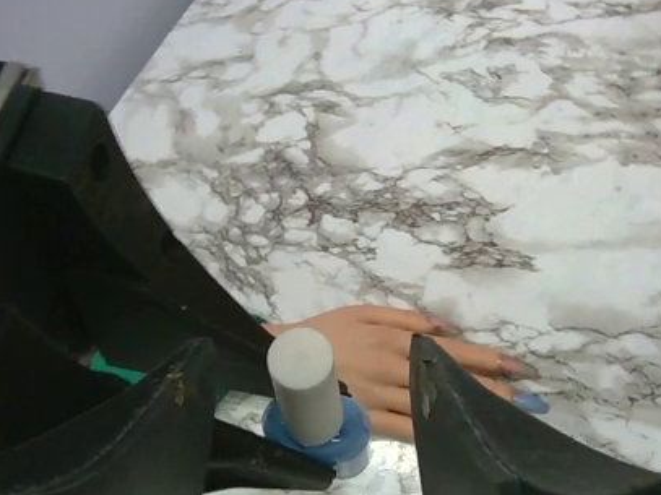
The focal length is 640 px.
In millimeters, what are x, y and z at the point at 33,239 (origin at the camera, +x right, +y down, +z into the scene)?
(-62, -2, 134)

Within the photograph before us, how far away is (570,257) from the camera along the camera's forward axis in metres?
0.43

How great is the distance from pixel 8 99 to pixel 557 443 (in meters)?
0.12

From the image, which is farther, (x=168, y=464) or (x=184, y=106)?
(x=184, y=106)

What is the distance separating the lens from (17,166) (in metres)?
0.12

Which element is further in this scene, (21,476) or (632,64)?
(632,64)

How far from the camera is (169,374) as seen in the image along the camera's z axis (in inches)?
4.83

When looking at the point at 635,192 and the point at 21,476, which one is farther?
the point at 635,192

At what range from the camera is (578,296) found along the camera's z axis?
0.41 meters

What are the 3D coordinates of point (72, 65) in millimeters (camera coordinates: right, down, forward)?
(-305, -214, 759)

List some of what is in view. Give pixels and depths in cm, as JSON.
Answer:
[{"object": "polish bottle", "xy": [319, 443], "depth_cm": 17.4}]

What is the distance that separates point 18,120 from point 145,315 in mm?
57

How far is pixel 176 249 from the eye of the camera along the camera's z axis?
15.6cm

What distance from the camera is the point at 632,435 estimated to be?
355mm

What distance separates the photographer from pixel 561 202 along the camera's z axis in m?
0.45

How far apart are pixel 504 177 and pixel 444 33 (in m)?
0.19

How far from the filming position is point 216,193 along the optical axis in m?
0.61

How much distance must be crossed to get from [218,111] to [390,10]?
0.670 ft
